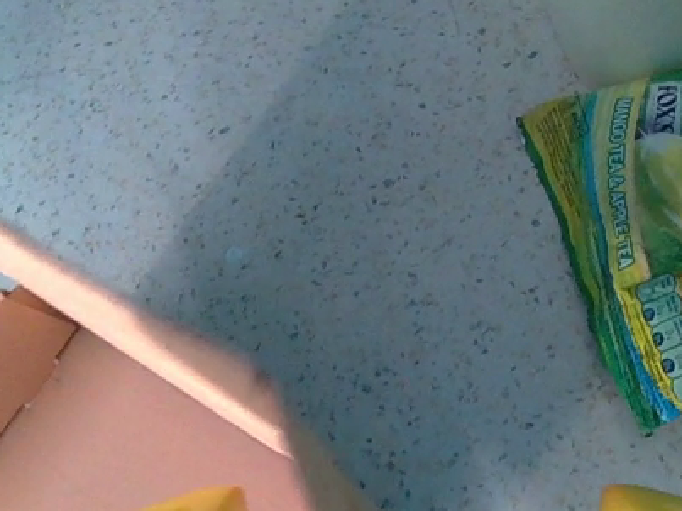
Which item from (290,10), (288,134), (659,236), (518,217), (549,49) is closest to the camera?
(659,236)

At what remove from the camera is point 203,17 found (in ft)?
1.132

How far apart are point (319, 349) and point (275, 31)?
6.43 inches

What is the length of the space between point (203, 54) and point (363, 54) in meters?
0.082

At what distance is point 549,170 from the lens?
0.826 feet

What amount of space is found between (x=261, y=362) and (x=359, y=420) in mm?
46

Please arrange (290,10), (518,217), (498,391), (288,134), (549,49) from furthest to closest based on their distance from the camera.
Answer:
(290,10) → (288,134) → (549,49) → (518,217) → (498,391)

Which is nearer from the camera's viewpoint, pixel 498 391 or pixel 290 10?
pixel 498 391

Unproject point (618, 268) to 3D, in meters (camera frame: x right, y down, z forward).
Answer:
(0.091, 0.004, 0.209)

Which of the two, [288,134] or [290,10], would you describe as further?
[290,10]

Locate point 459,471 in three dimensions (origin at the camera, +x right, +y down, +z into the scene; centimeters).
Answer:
(4.1, 7.4, 22.2)

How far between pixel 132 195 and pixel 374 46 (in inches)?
5.09

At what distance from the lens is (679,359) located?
0.182 metres

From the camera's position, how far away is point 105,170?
0.323 m

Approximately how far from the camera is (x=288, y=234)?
0.280m

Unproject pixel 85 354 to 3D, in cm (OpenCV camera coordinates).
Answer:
(-10.2, 4.0, 27.7)

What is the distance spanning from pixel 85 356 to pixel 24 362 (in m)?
0.022

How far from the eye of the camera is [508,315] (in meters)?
0.238

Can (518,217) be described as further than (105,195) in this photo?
No

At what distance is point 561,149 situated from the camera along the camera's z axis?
0.813 feet

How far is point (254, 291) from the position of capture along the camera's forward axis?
0.274 meters

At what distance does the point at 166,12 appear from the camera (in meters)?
0.354

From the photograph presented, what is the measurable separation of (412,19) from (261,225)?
0.119m
